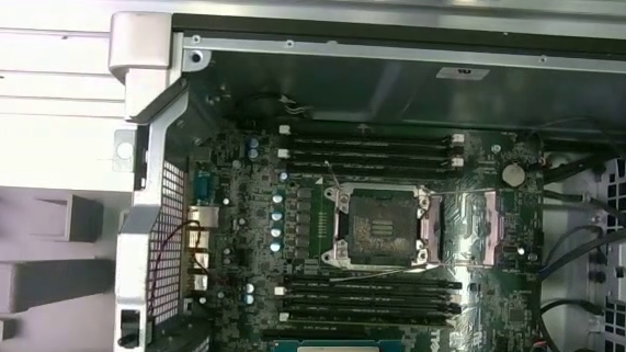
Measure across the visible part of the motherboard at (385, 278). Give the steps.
Real size ≈ 30.1 cm
Edges: (190, 269), (534, 286)
Size in pixels = √((534 − 190)² + (286 − 269)²) = 344 px
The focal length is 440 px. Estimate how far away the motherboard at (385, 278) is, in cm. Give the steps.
Distance from the camera = focal length × real size / size in pixels = 440 × 30.1 / 344 = 38.5 cm
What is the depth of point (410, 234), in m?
0.379
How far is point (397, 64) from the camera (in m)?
0.246
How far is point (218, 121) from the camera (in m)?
0.326
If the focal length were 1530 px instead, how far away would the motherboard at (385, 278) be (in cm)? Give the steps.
Distance from the camera = focal length × real size / size in pixels = 1530 × 30.1 / 344 = 133.9 cm
